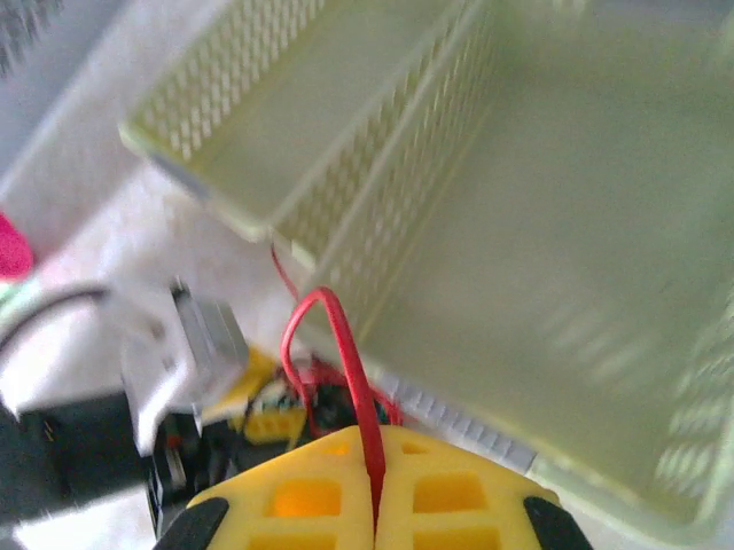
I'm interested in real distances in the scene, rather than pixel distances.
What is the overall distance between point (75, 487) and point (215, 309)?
109 mm

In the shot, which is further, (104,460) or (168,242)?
(168,242)

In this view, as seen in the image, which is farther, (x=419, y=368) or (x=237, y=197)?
(x=237, y=197)

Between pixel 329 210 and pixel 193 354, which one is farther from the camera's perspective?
pixel 329 210

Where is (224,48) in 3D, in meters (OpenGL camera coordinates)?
(-0.129, 0.209, -0.404)

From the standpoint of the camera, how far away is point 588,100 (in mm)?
336

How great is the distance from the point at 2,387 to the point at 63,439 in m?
0.289

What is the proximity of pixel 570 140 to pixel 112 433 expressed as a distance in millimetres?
347

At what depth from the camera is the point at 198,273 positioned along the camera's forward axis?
400mm

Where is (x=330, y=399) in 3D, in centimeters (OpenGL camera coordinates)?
(-2.3, -7.6, -28.9)

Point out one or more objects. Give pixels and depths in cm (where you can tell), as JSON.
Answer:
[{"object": "red cable", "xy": [348, 355]}, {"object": "yellow-green basket", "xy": [505, 229], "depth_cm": 32.0}]

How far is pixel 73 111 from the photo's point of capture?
569 millimetres

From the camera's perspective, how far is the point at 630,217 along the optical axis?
29.5 cm

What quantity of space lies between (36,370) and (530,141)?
480mm

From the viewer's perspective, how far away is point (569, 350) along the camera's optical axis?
277 mm

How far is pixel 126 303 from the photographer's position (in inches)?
8.34

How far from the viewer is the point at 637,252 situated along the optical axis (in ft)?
0.935

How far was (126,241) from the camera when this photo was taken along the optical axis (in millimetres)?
446
